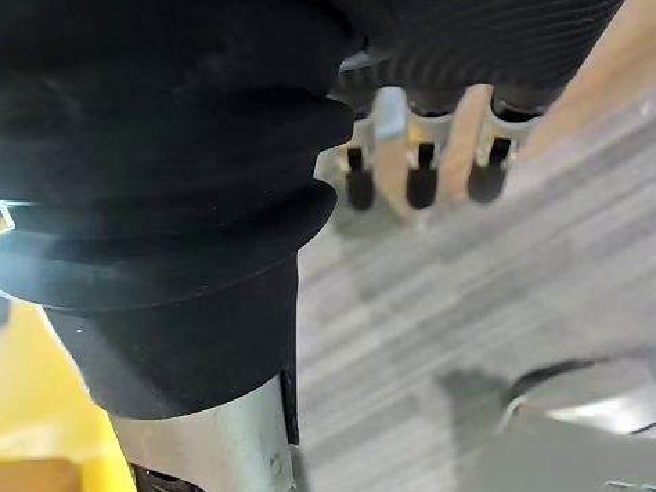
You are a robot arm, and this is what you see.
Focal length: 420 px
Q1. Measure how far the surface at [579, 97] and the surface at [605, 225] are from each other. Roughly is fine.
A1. 17 centimetres

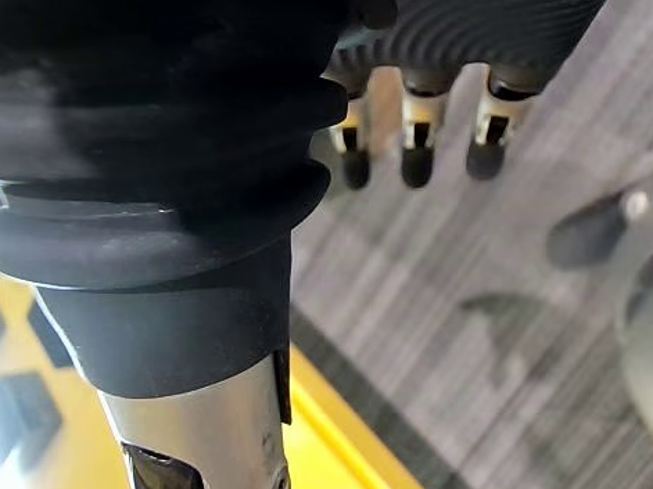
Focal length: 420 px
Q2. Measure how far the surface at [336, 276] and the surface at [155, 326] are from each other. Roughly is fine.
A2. 62 centimetres

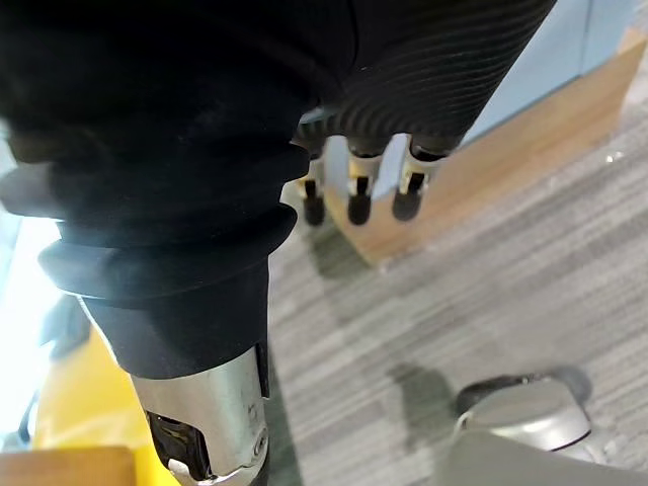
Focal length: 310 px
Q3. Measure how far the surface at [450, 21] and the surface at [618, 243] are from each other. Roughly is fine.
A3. 62 centimetres

